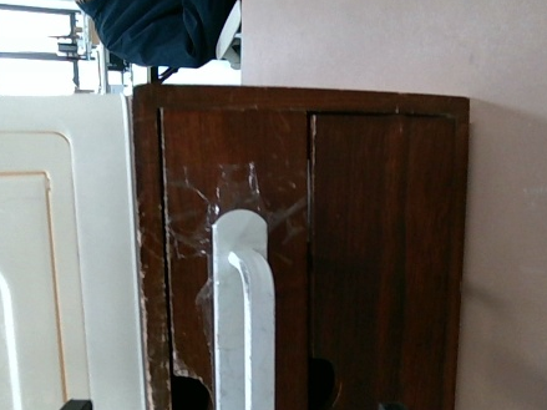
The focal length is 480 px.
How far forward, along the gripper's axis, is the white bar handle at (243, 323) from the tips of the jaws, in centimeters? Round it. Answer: 10
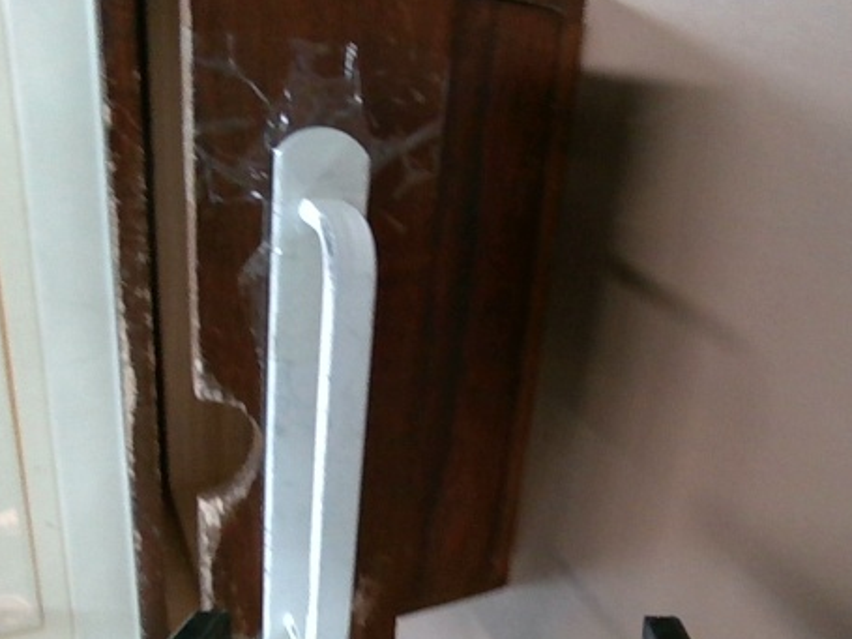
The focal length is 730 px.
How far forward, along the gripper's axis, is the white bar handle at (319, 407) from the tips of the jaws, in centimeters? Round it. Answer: 7
